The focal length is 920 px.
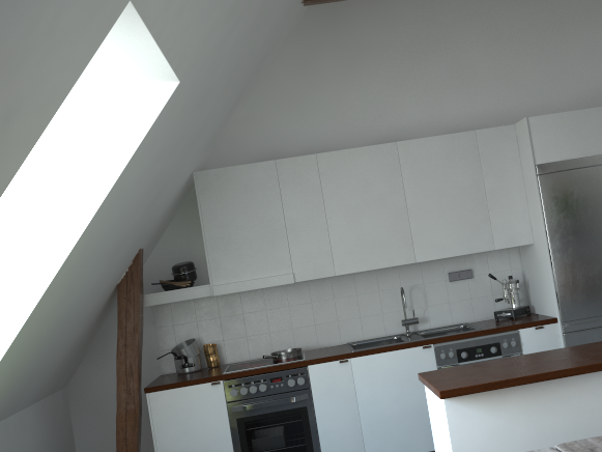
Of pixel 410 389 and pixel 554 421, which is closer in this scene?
pixel 554 421

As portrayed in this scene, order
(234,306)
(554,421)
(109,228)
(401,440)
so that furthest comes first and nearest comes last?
(234,306)
(401,440)
(109,228)
(554,421)

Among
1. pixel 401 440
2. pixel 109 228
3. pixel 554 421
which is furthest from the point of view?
pixel 401 440

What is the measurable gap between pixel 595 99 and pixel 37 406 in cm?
478

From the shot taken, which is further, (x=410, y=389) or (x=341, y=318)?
(x=341, y=318)

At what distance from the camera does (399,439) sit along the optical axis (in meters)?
6.36

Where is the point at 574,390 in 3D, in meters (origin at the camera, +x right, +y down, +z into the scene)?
(1.25, 0.75, 4.12)

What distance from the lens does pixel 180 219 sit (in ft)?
23.5

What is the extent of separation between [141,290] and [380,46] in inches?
104

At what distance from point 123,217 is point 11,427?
1.50 m

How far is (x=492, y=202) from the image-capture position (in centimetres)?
673

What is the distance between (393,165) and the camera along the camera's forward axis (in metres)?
6.74

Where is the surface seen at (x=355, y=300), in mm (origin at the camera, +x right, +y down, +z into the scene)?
(429, 577, 7152)

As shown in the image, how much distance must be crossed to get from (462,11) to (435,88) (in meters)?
0.66

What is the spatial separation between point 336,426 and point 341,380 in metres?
0.32

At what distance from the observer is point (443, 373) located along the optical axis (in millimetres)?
4592

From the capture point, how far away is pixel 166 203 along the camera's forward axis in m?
6.47

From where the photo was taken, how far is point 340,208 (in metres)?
6.72

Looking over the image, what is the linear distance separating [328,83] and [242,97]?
748 mm

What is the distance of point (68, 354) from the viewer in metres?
6.36

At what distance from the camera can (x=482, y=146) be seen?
6748 millimetres

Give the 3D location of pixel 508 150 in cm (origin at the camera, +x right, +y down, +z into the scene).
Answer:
(154, -56, 675)
